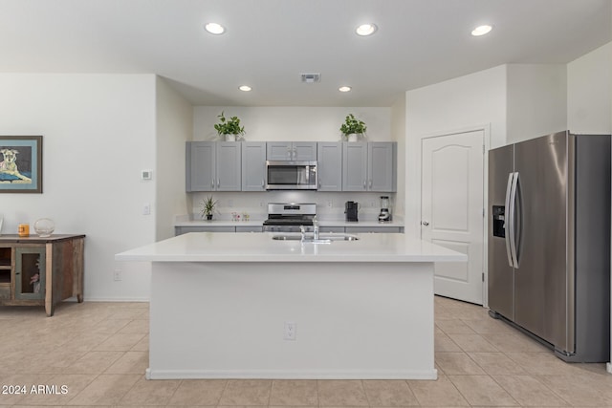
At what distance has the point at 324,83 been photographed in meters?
4.13

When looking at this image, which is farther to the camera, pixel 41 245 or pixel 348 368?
pixel 41 245

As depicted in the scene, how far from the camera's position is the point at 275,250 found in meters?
2.09

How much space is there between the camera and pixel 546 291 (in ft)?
8.53

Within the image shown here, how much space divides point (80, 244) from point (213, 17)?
110 inches

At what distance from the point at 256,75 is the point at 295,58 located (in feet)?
2.01

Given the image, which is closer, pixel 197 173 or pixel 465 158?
pixel 465 158

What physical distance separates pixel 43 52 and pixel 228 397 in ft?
11.6

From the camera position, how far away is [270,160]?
4848 mm

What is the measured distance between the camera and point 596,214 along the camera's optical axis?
239 cm

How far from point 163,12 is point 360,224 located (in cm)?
316

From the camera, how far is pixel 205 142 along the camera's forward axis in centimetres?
482

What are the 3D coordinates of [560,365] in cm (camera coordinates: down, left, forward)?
(112, -177, 240)

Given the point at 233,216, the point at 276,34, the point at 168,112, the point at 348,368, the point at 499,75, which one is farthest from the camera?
the point at 233,216

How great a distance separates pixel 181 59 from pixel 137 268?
229 cm

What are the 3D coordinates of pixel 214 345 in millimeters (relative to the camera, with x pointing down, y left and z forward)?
(905, 584, 2217)

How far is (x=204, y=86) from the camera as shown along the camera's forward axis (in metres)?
4.23

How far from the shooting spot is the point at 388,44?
3105 mm

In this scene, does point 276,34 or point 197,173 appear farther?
point 197,173

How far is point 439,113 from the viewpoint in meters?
4.13

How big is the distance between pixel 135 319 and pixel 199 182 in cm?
207

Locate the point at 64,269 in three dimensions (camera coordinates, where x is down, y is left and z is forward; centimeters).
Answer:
(68, 250, 358)

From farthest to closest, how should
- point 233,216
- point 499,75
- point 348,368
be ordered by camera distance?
point 233,216
point 499,75
point 348,368
